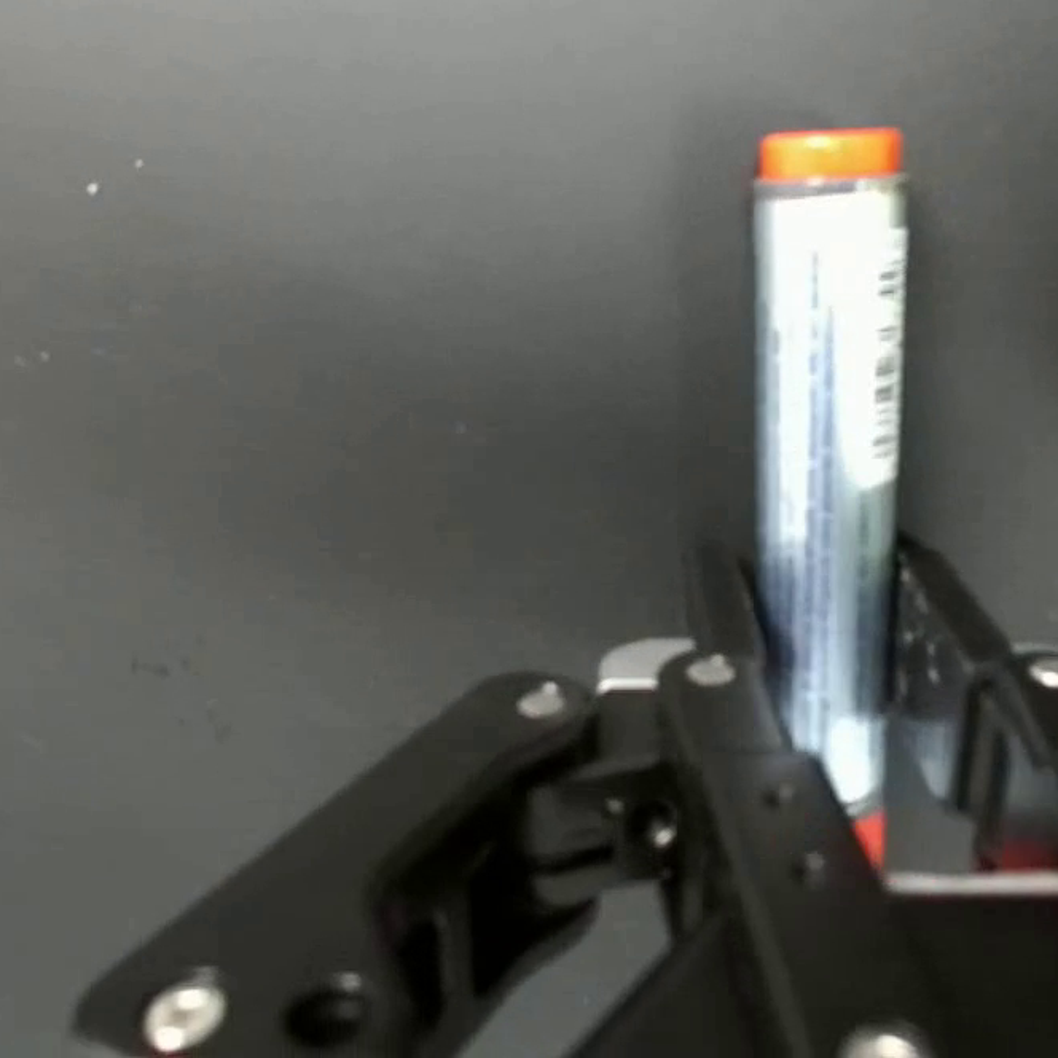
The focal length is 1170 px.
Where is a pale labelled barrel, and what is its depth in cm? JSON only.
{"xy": [830, 373], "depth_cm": 14.5}
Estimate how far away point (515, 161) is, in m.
0.159
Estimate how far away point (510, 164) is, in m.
0.160
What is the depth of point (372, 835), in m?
0.099
